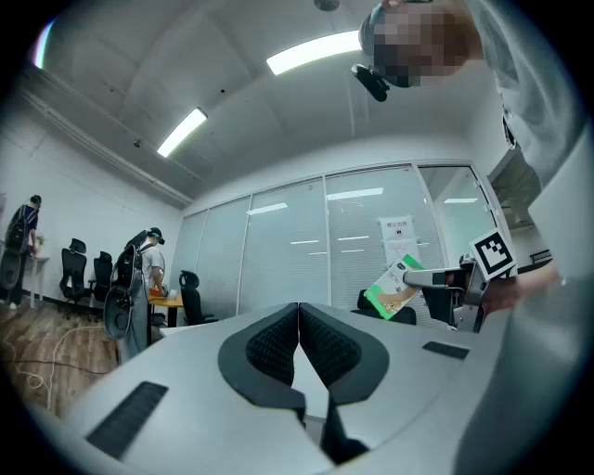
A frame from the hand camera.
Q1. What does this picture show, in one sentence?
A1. It shows a wide-angle view from a gripper in a room where people wearing gear are working, one of them holding up a package with a gripping device.

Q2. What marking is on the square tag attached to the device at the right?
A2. It has a black and white blocky pattern, like a fiducial marker.

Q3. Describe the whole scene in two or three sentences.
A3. A fisheye view looks out over a gripper's dark jaws into an office-like room with glass partitions, office chairs and bright ceiling lights. On the right, a person close to the camera holds a device that is gripping a green and white package. Two other people wearing backpack-like gear stand at tables on the left.

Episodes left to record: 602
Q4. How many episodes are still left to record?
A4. 602 episodes

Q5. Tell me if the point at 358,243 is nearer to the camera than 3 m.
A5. yes

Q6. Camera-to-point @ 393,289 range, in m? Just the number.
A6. 0.21

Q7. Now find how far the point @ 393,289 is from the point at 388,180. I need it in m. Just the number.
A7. 1.67

